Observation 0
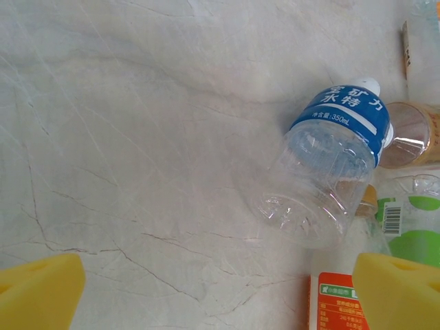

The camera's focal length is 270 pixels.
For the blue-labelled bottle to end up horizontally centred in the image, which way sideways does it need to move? Left
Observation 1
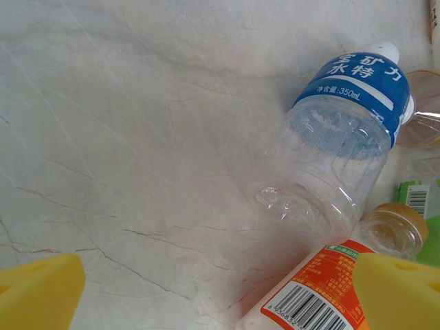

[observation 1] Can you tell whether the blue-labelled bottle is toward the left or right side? Right
